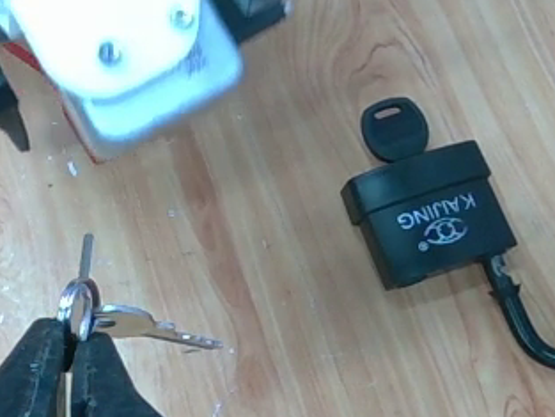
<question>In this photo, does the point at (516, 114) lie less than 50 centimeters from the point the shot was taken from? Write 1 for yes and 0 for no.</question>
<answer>1</answer>
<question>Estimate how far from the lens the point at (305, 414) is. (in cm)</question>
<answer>Approximately 32.6 centimeters.</answer>
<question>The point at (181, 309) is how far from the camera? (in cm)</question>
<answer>Approximately 33.9 centimeters.</answer>
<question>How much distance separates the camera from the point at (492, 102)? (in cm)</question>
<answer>I'd estimate 37.4 centimeters.</answer>
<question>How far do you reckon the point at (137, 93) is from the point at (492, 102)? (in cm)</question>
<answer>Somewhere around 23.2 centimeters.</answer>
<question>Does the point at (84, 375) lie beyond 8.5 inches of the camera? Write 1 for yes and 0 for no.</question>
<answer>0</answer>
